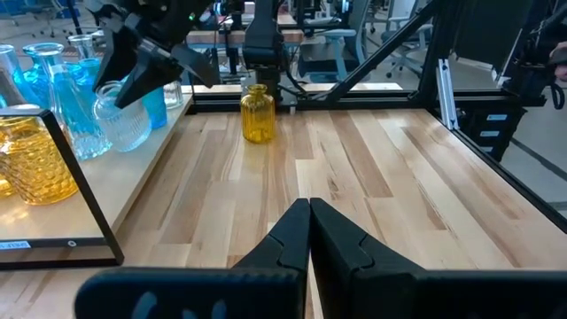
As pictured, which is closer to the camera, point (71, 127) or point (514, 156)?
point (71, 127)

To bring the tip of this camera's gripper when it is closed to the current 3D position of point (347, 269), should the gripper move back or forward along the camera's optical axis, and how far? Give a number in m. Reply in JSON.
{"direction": "back", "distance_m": 0.048}

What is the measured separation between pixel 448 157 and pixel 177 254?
17.69 inches

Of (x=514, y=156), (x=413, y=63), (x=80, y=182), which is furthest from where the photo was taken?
(x=413, y=63)

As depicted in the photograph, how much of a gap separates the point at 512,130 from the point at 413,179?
43.1cm

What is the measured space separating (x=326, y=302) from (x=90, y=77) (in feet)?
1.677

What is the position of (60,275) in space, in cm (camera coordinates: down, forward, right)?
(11.9, 29.9, -23.7)

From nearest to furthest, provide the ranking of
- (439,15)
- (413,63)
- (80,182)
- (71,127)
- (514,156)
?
(80,182) < (71,127) < (439,15) < (514,156) < (413,63)

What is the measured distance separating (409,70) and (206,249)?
382.6cm

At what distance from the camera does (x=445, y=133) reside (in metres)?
0.561

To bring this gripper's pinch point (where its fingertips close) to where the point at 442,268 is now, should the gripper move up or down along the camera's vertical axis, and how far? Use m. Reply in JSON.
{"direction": "down", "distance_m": 0.095}

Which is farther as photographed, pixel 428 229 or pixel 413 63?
pixel 413 63

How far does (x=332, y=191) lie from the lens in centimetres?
41.5

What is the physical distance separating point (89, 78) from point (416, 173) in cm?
53.3

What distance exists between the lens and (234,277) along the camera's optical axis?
0.113 feet

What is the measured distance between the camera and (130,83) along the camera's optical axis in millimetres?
327

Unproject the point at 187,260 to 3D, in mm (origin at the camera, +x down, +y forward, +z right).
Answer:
(108, 316, -108)

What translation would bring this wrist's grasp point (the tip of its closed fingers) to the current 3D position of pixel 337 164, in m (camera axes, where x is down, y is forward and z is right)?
(-0.015, 0.363, 0.076)

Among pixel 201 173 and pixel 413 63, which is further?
pixel 413 63

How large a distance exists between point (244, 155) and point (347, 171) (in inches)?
6.97

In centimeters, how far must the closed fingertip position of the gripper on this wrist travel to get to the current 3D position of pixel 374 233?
26.6

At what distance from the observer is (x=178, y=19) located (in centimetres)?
33.1

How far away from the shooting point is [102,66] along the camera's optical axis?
337 millimetres

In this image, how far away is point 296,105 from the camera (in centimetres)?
64.7

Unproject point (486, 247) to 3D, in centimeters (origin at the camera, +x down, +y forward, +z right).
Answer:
(9.9, 32.7, 23.2)

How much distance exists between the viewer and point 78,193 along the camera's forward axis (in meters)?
0.340

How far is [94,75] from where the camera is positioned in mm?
448
